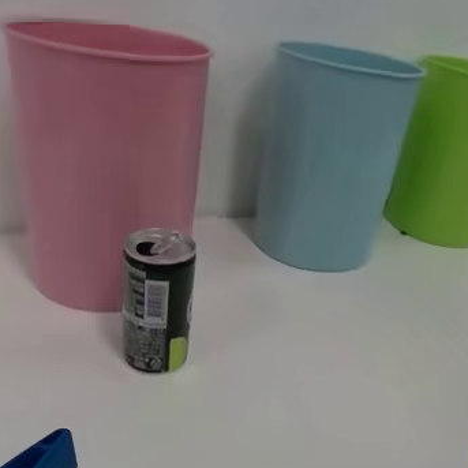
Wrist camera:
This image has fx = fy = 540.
How wide does the hand have to open to take the can in inches? Answer in a sentence.
In reality, the can is 1.9 inches wide.
Quick one: depth of the light blue bin at pixel <336, 137> in inches? Answer in a sentence.
The light blue bin at pixel <336, 137> appears at a camera distance of 21.0 inches.
The pink bin at pixel <104, 133> — how wide is it in reality in inches? Answer in a sentence.
Side to side, the width of the pink bin at pixel <104, 133> is about 5.6 inches.
Could you tell me how long the light blue bin at pixel <336, 137> is in the real world in inches? Answer in a sentence.
The physical length of the light blue bin at pixel <336, 137> comes to roughly 10.4 inches.
Of the pink bin at pixel <104, 133> and the lime green bin at pixel <465, 137>, which is a longer way from the camera? Answer in a sentence.
Comparing the pink bin at pixel <104, 133> with the lime green bin at pixel <465, 137>, the object at greater depth is the lime green bin.
